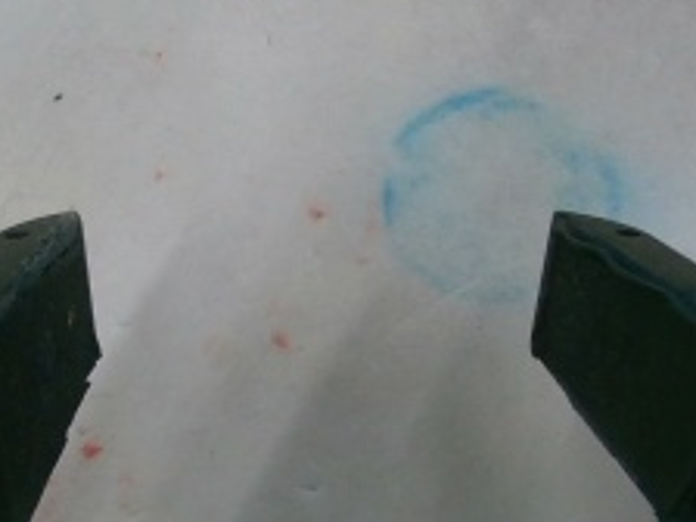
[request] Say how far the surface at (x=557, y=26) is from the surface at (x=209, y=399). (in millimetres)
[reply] 110 mm.
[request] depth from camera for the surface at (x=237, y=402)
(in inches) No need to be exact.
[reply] 5 in.
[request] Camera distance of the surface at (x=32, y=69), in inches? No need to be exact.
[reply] 7 in.
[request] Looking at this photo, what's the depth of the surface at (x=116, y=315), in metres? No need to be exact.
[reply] 0.15 m.
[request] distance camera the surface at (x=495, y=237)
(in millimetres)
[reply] 138 mm.
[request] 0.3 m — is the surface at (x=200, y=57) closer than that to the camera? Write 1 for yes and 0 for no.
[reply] 1
